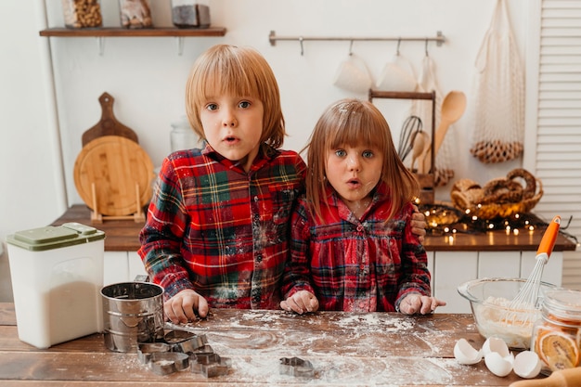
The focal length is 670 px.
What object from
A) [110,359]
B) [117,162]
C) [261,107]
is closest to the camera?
[110,359]

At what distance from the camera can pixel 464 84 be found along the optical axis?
261cm

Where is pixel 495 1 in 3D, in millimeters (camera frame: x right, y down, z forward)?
(770, -723, 2535)

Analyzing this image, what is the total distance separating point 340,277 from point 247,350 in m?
0.38

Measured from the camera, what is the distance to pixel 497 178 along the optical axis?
97.1 inches

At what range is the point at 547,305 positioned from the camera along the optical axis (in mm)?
1085

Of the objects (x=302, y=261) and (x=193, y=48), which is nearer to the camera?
(x=302, y=261)

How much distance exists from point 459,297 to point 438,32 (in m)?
1.00

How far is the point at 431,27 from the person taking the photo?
2.57 m

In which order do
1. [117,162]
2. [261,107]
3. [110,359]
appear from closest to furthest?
[110,359], [261,107], [117,162]

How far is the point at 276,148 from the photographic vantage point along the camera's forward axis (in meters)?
1.58

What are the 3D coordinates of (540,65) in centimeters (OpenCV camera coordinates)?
(95, -49, 257)

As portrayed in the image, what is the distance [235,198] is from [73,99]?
1411 millimetres

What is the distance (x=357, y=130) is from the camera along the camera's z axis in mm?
1412

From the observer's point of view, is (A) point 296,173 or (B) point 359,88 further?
(B) point 359,88

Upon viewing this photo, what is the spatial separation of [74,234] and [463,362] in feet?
2.35

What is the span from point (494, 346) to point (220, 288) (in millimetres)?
619

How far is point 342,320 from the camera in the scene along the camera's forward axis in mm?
1321

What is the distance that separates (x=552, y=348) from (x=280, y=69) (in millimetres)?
1749

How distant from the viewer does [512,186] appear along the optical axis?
2438 millimetres

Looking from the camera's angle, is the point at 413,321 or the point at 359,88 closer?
the point at 413,321

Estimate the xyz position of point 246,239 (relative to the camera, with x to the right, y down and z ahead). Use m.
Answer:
(-0.10, 0.10, 1.49)

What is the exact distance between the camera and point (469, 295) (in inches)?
49.3
